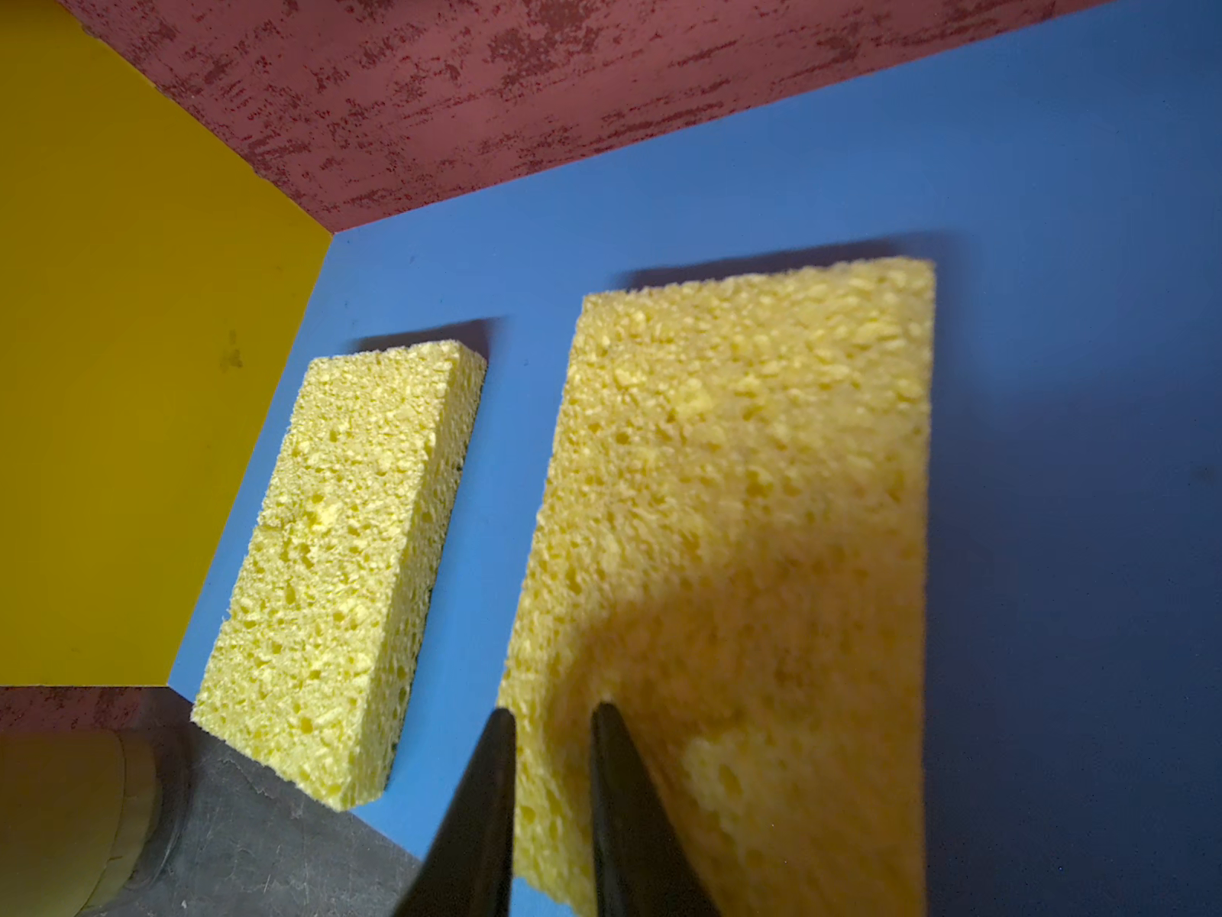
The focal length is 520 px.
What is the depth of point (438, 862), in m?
0.062
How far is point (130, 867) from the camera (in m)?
0.356
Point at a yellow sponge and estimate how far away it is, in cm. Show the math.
Location: (725, 597)
Edges: (524, 583), (924, 589)
Apparent size = sqrt((924 - 524)^2 + (589 - 583)^2) = 400 px
Actual size: about 7.3 cm
Depth = focal length * actual size / apparent size = 520 * 7.3 / 400 = 9.5 cm
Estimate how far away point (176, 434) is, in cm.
20.4
